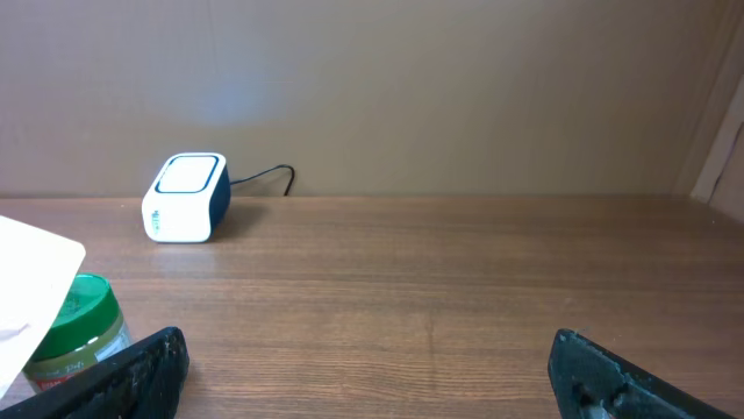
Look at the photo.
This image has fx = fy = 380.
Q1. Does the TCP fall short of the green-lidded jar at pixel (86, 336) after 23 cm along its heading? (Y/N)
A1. N.

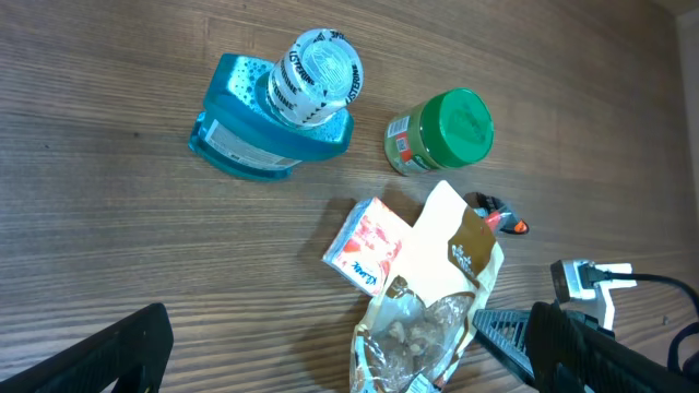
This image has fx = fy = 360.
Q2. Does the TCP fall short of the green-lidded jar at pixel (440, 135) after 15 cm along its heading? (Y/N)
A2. Y.

